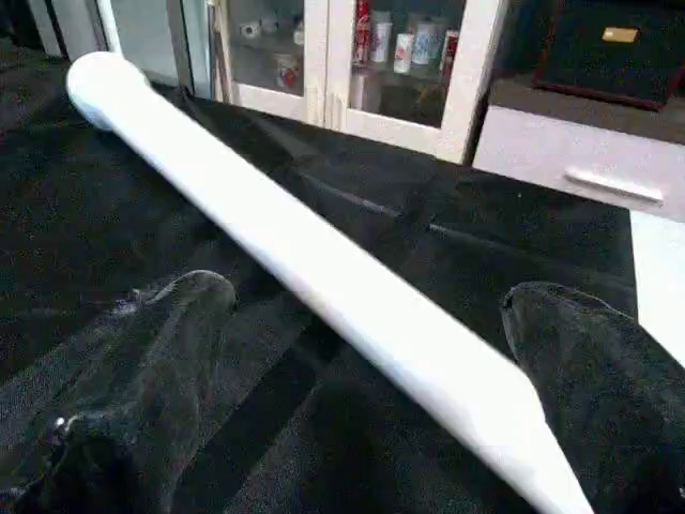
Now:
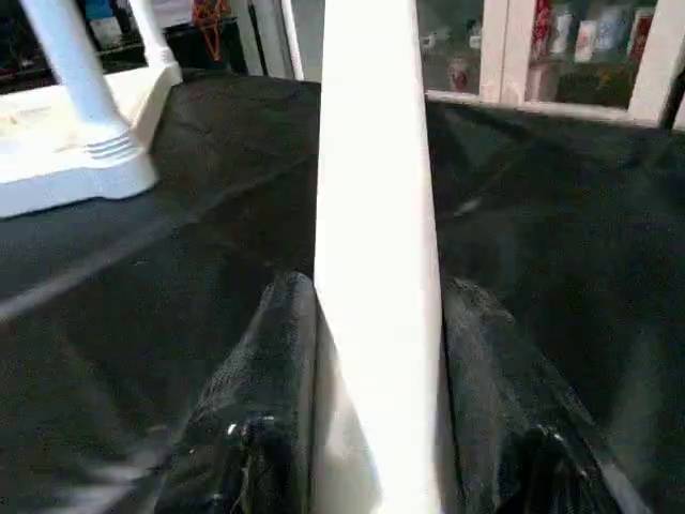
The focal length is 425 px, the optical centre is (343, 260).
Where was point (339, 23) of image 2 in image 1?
out of view
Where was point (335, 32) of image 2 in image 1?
out of view
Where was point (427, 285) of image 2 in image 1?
moved
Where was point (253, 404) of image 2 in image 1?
on the gripper
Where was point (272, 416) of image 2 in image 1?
on the gripper
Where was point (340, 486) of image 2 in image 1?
out of view
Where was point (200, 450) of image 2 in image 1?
on the gripper
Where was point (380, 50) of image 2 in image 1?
out of view
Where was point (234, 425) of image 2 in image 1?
on the gripper
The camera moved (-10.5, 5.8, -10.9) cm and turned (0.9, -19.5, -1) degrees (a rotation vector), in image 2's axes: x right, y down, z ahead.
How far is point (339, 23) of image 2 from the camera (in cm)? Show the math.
Match in image 1: out of view, so can't triangulate
Depth by eye ≈ 14.4 cm
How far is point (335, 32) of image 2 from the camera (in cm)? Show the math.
Match in image 1: out of view, so can't triangulate
Depth by eye ≈ 14.3 cm
